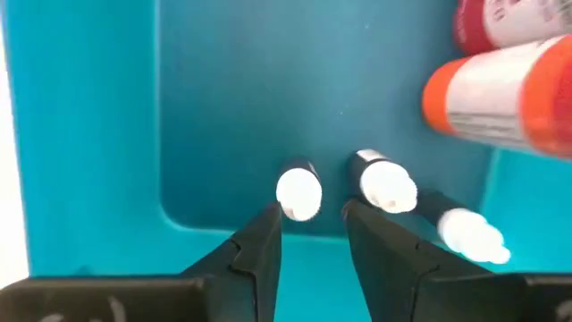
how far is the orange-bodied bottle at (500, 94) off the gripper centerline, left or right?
It comes to 5.6 cm right.
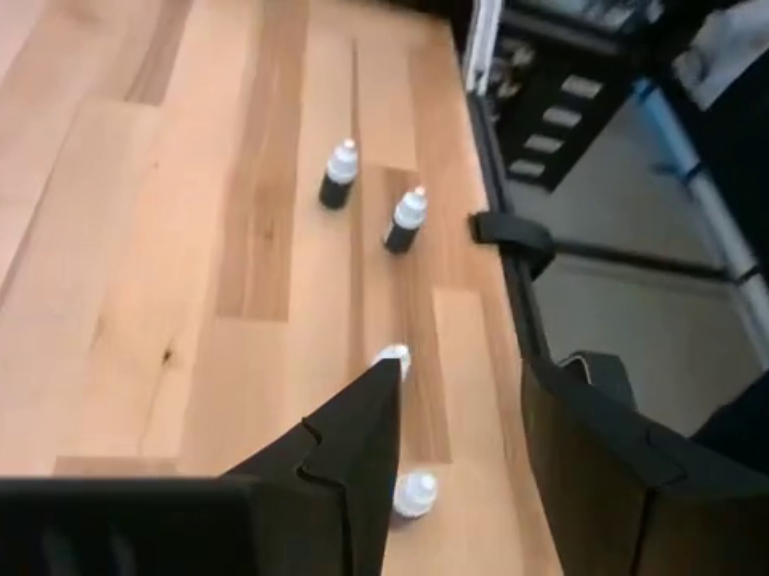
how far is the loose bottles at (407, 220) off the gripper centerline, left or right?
It comes to 1.7 cm left.
